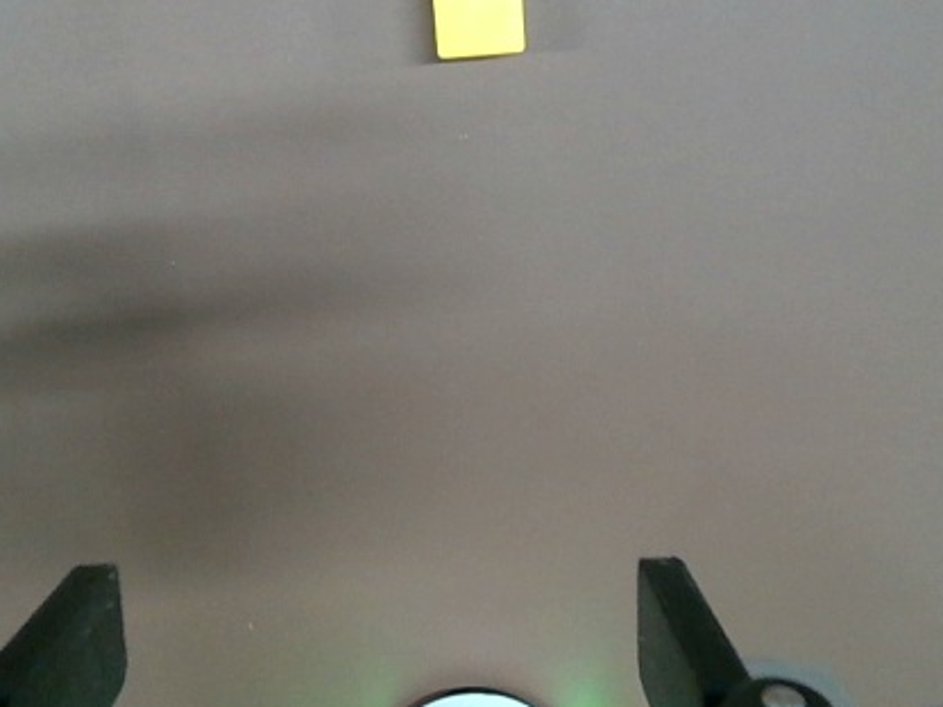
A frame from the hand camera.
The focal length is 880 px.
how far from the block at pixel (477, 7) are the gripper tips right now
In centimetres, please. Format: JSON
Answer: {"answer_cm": 38.6}
